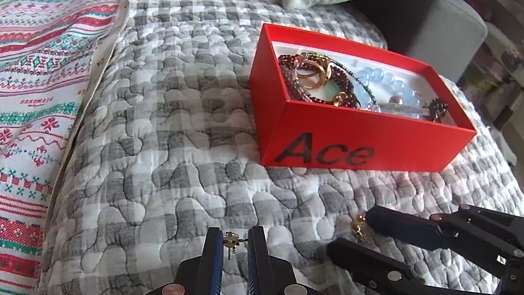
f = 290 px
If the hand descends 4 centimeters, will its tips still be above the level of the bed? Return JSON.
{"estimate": false}
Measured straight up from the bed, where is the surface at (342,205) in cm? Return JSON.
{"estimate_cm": 0.0}
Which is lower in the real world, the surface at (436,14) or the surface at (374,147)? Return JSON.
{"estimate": "surface at (374,147)"}
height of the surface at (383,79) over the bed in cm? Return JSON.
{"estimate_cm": 4.4}
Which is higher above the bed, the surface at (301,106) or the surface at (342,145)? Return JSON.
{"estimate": "surface at (301,106)"}
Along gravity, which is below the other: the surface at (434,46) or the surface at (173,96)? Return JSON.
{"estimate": "surface at (173,96)"}
